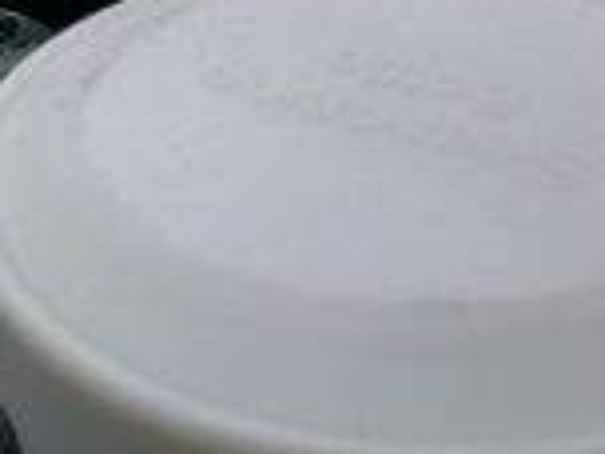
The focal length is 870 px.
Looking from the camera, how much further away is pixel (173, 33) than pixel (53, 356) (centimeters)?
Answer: 2.5 centimetres
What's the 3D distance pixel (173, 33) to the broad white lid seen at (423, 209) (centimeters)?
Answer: 2.9 centimetres
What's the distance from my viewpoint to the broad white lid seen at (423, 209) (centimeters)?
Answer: 6.0 centimetres
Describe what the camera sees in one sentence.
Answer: A blurry close-up of a round, white, smooth object with a raised rim and faint embossed lettering on its flat face, against a dark background.
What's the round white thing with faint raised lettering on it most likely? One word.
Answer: Lid
